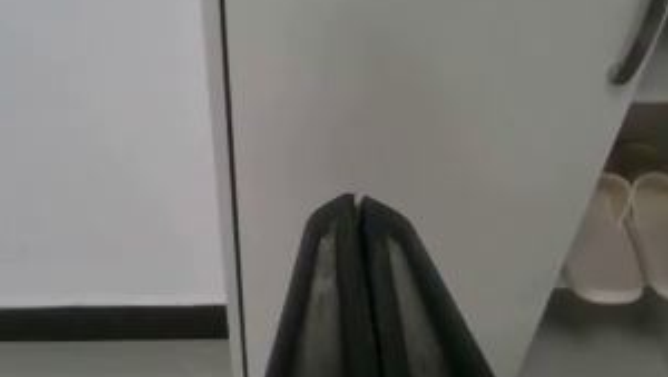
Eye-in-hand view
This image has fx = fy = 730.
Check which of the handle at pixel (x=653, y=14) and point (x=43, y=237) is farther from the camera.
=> point (x=43, y=237)
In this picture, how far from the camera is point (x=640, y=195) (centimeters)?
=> 69.9 cm
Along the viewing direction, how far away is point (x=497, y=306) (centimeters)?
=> 55.6 cm
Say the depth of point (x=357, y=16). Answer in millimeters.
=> 371 mm
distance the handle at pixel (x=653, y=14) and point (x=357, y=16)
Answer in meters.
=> 0.150 m
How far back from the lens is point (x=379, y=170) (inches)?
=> 17.4 in
